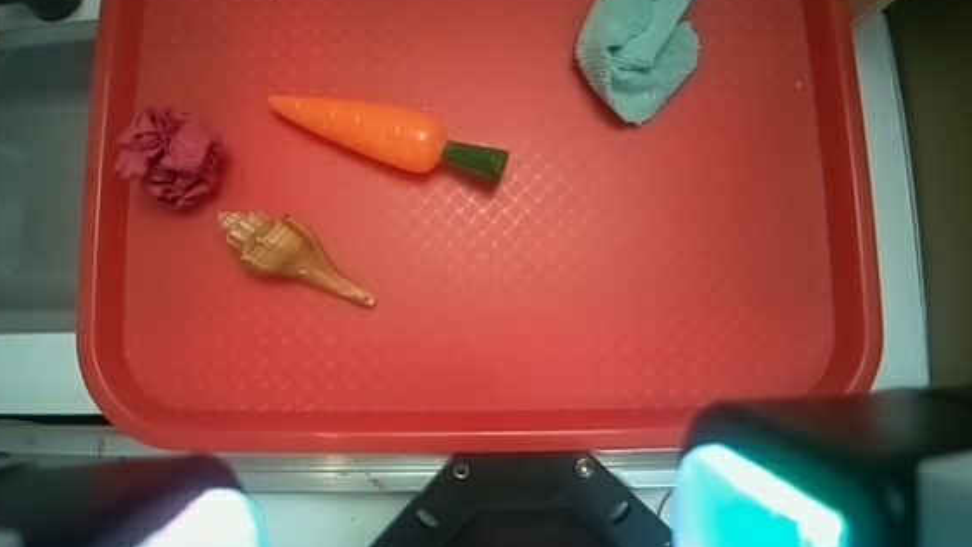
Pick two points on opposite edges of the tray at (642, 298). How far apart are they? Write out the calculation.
Physical size ≈ 40.3 cm
Opposite edges: (87, 169), (867, 169)
Size in pixels = 867 − 87 = 780 px
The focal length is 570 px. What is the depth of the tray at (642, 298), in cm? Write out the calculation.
Distance = focal length × physical size ÷ size in pixels = 570 × 40.3 ÷ 780 = 29.4 cm
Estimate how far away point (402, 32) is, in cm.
30.1
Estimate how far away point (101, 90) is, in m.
0.284
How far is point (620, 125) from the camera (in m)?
0.298
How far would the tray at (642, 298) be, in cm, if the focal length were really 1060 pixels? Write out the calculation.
Distance = focal length × physical size ÷ size in pixels = 1060 × 40.3 ÷ 780 = 54.8 cm
